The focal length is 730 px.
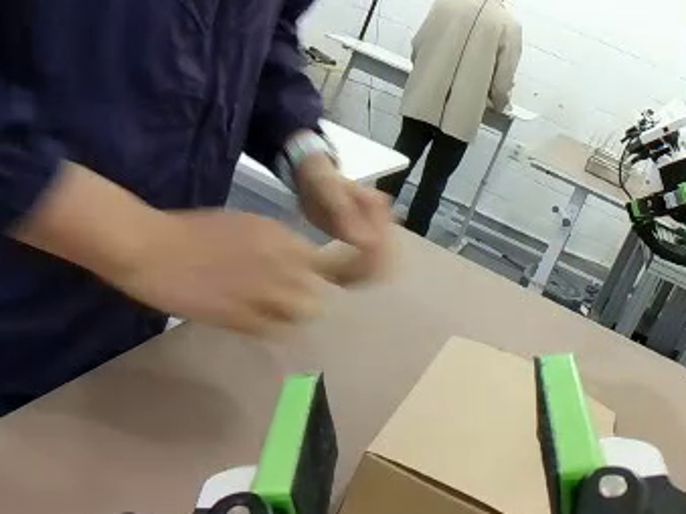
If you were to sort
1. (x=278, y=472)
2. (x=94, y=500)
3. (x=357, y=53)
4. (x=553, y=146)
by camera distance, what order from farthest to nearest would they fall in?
(x=357, y=53)
(x=553, y=146)
(x=94, y=500)
(x=278, y=472)

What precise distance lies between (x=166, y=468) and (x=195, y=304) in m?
0.134

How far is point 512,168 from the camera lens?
4.173 metres

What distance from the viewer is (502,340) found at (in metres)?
0.942

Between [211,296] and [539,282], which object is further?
[539,282]

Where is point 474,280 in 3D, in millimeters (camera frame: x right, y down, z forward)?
(200, 37, 1110)

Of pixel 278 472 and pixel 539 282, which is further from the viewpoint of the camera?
pixel 539 282

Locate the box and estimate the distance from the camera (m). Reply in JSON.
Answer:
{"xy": [472, 480], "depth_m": 0.485}

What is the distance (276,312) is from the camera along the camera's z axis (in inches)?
20.02

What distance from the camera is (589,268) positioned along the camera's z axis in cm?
390.7

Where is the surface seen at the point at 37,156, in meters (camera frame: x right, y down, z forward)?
(-0.183, -0.056, 0.410)

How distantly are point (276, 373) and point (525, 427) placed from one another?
0.798 ft

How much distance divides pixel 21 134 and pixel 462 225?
3950 millimetres

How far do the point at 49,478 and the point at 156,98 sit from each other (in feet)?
0.942

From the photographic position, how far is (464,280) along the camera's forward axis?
1.096 m

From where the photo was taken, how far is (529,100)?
4.196 m

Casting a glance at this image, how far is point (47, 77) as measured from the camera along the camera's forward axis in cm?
47.4

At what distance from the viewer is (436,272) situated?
108.8cm
